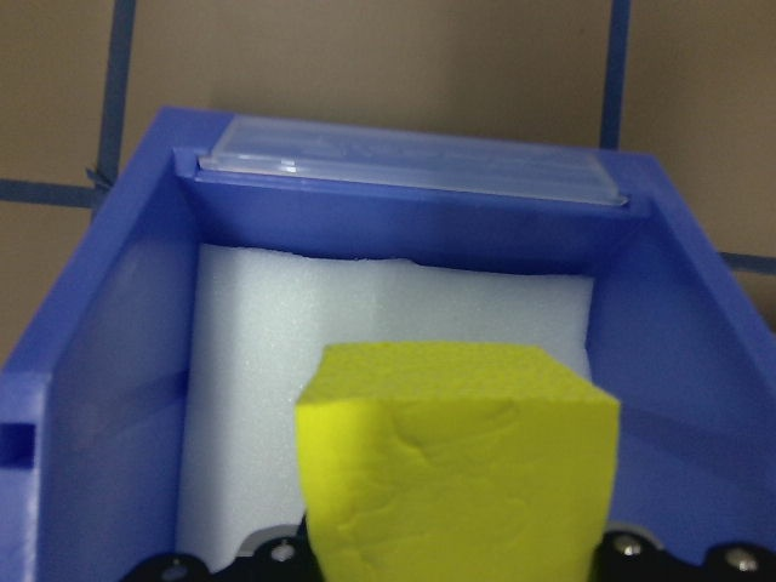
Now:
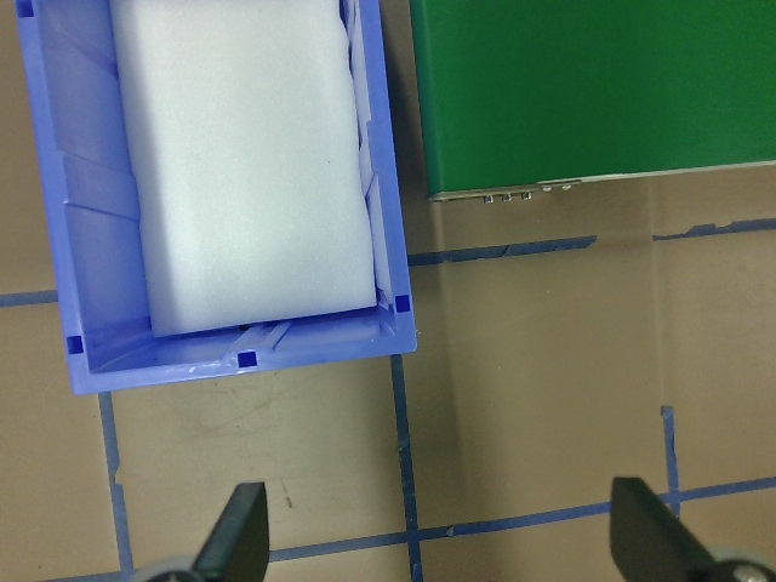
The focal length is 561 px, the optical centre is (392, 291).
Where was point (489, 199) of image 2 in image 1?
out of view
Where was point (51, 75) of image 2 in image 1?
[57, 551]
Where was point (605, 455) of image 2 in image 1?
out of view
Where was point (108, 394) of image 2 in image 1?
out of view
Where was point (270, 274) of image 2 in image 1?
out of view
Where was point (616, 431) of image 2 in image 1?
out of view
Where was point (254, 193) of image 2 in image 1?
out of view
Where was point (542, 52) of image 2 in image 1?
out of view
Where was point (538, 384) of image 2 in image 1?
out of view
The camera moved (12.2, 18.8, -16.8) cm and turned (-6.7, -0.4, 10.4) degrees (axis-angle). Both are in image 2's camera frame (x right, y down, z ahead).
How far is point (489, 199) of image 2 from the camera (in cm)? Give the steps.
Match in image 1: out of view, so can't triangulate
Depth ≈ 42.1 cm
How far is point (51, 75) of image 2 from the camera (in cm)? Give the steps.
Match in image 1: (57, 551)
Lens distortion: small
With the camera's turn undone = (57, 551) rotated by (6.7, 0.4, -10.4) degrees = (123, 526)
Disparity in y = 526 − 75 = 451 px
Pixels from centre = 526 − 291 = 235 px
Depth = (focal length × move down − pixels from centre × move ahead) / disparity = (561 × 18.8 − 235 × (-16.8)) / 451 = (10546.8 − (-3948)) / 451 = 14494.8 / 451 = 32.1 cm
